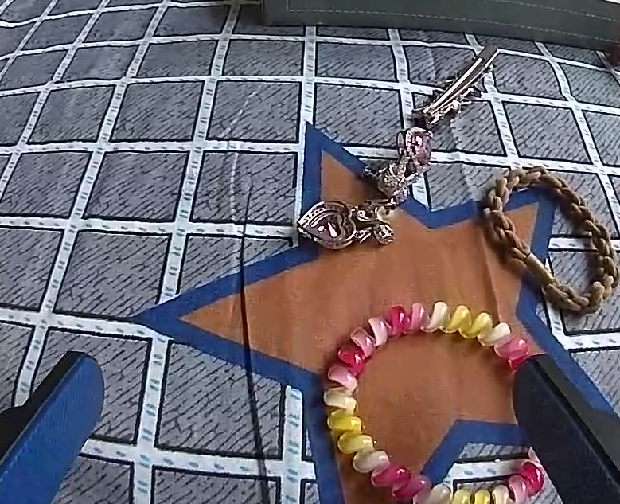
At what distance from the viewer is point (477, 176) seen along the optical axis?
18.3 centimetres

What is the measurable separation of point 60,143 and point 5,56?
105 millimetres

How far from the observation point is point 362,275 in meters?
0.16

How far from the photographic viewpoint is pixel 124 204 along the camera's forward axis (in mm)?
173

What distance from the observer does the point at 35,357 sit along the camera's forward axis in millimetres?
140

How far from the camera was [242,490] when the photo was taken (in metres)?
0.12

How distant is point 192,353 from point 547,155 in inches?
6.39

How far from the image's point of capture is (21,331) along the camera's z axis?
5.69 inches

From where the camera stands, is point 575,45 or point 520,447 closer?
point 520,447

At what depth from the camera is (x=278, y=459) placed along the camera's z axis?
0.416ft

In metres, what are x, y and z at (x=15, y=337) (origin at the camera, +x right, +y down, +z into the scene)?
(-0.099, 0.030, 0.143)

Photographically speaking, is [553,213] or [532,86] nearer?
[553,213]

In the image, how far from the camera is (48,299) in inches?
5.94

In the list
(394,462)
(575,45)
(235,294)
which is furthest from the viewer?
(575,45)

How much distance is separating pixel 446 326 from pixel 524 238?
0.05 metres

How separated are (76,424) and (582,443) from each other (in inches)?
3.98

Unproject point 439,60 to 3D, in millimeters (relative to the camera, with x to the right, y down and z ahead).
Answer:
(63, -91, 219)
